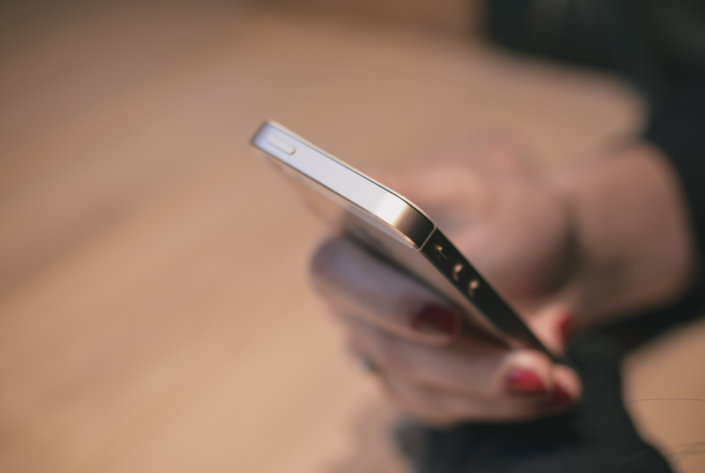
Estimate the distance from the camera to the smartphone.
Its depth is about 0.149 metres.

